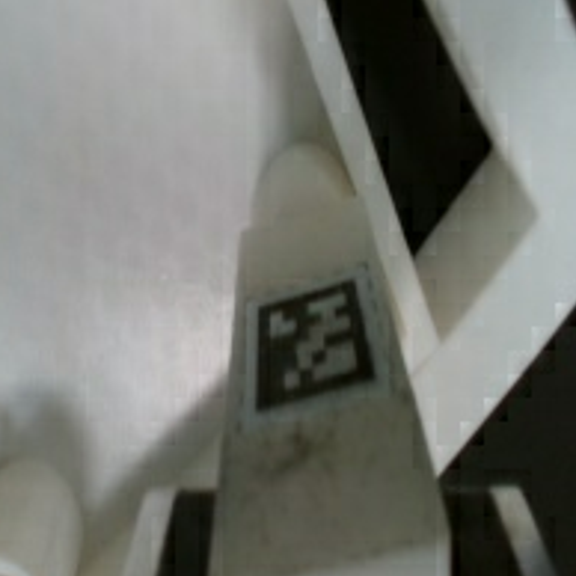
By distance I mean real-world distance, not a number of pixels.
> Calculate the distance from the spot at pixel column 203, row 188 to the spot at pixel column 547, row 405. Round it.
Approx. 13 cm
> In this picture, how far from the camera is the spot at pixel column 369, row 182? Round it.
Approx. 11 cm
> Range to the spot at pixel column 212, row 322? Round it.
Approx. 15 cm
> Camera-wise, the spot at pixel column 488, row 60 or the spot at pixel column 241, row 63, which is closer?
The spot at pixel column 488, row 60
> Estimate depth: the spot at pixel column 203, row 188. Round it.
Approx. 14 cm
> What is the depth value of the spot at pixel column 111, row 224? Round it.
Approx. 14 cm
